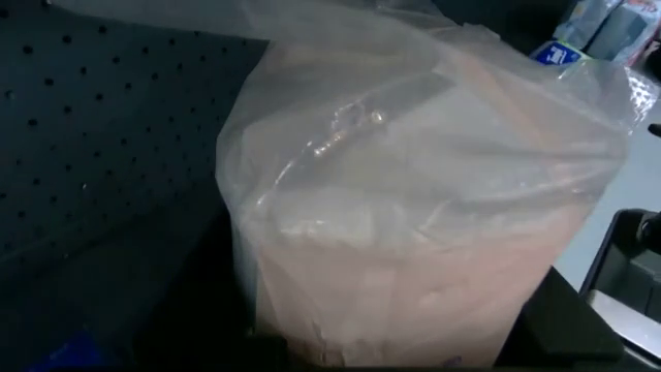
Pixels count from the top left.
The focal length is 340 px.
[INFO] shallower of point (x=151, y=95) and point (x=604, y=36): point (x=151, y=95)
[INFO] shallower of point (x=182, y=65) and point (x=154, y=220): point (x=182, y=65)
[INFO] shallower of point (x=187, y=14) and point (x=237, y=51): point (x=187, y=14)
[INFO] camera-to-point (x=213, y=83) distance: 36 cm
